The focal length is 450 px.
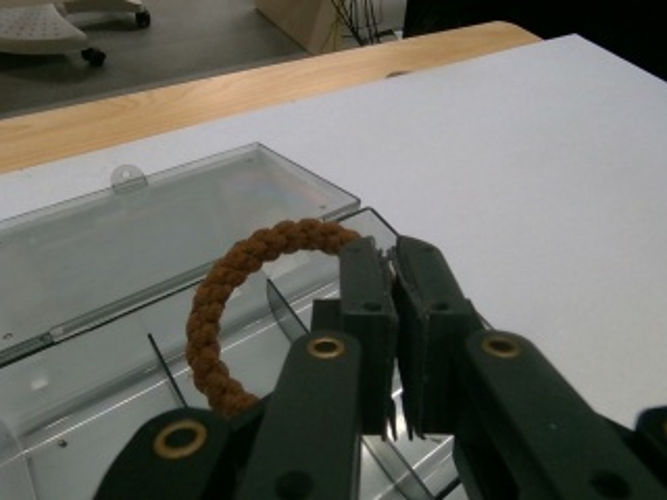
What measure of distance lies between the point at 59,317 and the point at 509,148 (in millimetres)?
334

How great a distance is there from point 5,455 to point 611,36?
3.375ft

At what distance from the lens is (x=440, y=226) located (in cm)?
29.8

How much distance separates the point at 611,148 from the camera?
1.256 feet

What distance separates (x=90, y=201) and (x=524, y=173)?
305mm

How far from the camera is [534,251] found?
0.954ft

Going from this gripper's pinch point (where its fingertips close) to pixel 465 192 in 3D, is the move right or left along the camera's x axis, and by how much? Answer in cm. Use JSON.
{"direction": "right", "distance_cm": 8.4}

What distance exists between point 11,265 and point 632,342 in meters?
0.338

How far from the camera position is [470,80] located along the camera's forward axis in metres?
0.440

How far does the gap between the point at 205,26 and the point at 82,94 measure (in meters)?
0.695

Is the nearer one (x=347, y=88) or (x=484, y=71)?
(x=347, y=88)

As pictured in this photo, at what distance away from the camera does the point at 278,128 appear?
35.6 centimetres

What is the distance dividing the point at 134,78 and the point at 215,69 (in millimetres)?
290

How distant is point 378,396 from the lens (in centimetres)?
8.0

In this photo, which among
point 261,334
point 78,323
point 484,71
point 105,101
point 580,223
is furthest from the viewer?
point 484,71

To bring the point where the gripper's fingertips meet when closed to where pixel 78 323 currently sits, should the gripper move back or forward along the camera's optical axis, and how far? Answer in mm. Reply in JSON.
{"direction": "forward", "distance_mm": 62}

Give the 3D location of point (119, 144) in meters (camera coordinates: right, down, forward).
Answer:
(-0.151, -0.075, 0.321)

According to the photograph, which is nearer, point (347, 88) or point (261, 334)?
point (261, 334)

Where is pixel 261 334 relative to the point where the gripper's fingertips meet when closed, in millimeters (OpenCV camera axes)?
(-47, 35, 115)

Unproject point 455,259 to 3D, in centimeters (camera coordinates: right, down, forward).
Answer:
(7.6, 0.6, 28.0)

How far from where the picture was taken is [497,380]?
0.206 ft

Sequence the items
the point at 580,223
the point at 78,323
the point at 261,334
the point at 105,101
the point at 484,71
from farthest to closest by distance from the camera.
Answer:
the point at 484,71 > the point at 105,101 > the point at 580,223 > the point at 261,334 > the point at 78,323

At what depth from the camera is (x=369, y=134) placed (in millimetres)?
362

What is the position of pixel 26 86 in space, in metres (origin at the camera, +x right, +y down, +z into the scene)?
(-1.038, -0.552, 1.531)

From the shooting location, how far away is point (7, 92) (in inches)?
58.93

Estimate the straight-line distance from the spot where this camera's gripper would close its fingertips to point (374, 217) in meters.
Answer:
0.123

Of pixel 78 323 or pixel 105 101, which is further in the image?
pixel 105 101
